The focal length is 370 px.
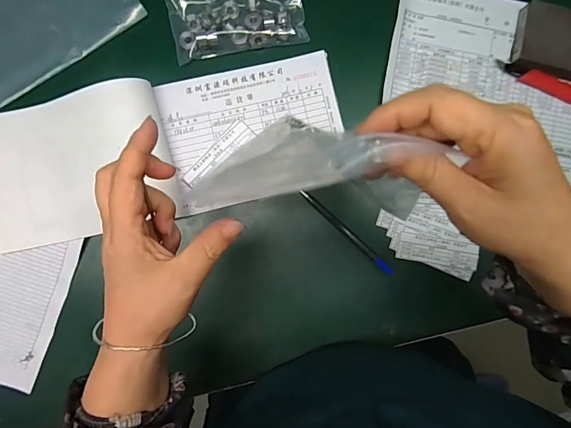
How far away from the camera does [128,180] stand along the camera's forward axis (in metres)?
0.220

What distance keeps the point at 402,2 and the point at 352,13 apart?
0.197 ft

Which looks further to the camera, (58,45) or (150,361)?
(58,45)

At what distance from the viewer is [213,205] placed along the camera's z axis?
1.363 feet

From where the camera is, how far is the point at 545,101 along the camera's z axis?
41.3 centimetres

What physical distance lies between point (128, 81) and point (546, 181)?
375mm

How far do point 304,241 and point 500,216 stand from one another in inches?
12.14

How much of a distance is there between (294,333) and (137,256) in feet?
0.884

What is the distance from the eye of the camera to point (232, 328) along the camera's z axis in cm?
43.6

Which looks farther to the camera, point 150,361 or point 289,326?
point 289,326

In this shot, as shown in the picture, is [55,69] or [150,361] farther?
[55,69]

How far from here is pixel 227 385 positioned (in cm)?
41.6

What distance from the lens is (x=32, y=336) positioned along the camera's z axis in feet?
1.387

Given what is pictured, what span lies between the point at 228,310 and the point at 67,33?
356 millimetres

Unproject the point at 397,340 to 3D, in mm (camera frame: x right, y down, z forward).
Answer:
(129, 145, 410)

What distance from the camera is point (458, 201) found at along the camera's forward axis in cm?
16.4

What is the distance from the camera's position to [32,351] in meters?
0.420

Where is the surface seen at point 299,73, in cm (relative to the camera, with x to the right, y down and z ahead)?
(1.7, -15.8, 41.3)

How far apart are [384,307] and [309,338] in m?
0.097

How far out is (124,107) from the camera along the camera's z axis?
38.9cm

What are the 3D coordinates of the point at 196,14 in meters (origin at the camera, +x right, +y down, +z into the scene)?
(-0.095, -0.217, 0.410)
